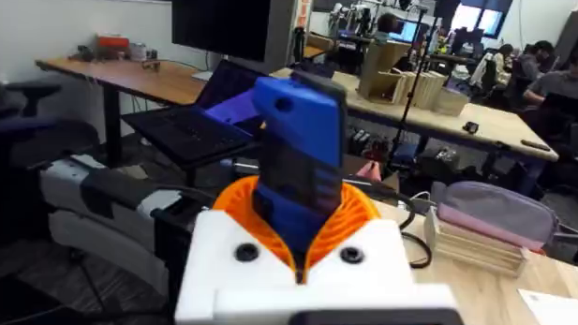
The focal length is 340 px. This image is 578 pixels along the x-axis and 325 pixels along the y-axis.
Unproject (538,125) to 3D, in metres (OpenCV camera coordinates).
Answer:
(2.367, -0.357, 3.226)

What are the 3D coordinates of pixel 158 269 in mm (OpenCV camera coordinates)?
(-147, 121, 391)

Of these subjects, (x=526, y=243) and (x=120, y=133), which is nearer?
(x=526, y=243)

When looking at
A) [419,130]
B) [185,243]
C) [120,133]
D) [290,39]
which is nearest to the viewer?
[185,243]

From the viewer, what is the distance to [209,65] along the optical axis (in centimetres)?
274.8

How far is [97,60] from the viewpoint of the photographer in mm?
1834

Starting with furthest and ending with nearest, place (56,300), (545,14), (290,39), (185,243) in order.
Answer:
(545,14)
(290,39)
(56,300)
(185,243)

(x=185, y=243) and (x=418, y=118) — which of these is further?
(x=418, y=118)

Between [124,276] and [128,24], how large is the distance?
1.479 m

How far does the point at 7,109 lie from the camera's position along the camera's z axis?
3.370 feet

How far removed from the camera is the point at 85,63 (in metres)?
1.747

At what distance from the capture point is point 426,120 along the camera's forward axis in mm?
2006

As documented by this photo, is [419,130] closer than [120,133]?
Yes

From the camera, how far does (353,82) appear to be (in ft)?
7.927

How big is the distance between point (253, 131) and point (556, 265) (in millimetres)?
847

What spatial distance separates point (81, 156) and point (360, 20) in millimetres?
3896

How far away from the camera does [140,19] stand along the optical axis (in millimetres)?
2173

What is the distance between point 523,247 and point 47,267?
6.276ft

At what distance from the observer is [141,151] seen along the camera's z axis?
240.9 centimetres

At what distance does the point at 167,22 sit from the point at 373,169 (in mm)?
1985

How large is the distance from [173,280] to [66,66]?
170.8 centimetres

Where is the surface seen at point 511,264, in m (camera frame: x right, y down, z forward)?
(0.476, 0.219, 0.733)

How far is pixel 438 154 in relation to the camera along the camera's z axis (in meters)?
2.753
